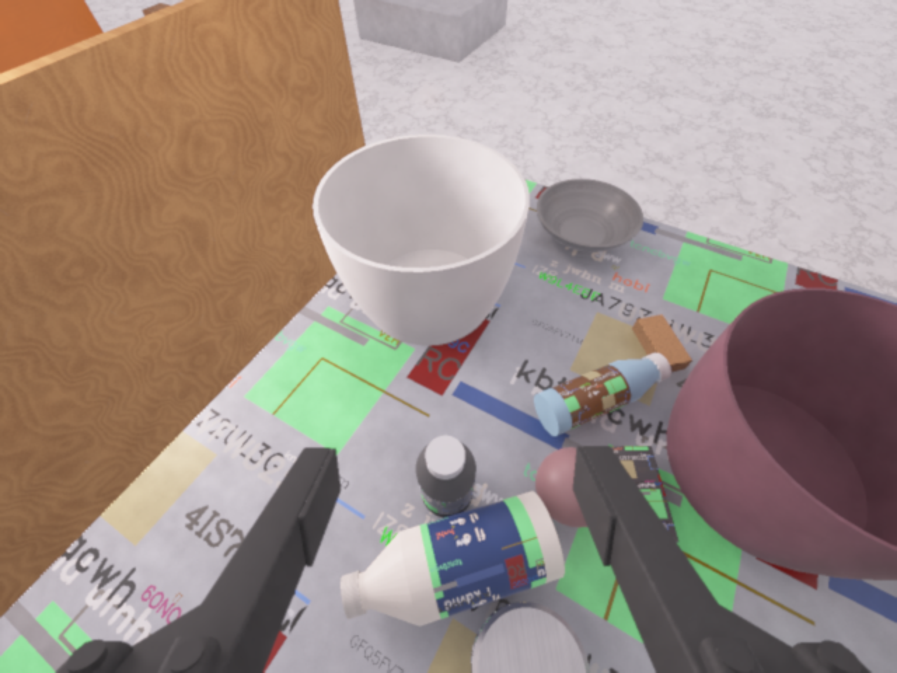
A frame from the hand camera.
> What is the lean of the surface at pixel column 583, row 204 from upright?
50 deg
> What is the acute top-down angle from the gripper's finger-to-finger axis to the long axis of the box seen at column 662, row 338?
77 deg
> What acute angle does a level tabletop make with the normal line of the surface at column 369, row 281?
2 deg
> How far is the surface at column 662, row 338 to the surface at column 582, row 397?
14.3 centimeters
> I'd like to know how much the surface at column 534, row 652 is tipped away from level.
0 deg
